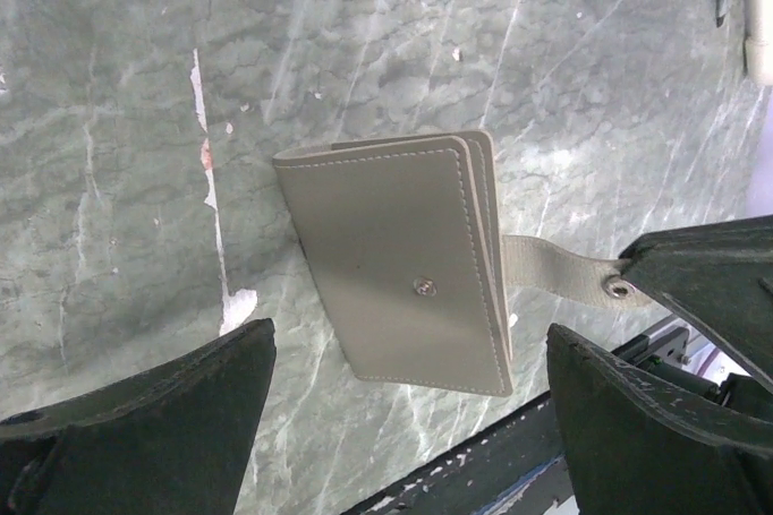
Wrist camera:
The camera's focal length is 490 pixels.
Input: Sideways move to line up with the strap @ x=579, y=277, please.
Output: Right: 5.5 cm.
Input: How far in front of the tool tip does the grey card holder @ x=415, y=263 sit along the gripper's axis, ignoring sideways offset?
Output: 2.8 cm.
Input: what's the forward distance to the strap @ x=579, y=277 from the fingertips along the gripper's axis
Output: 2.0 cm.
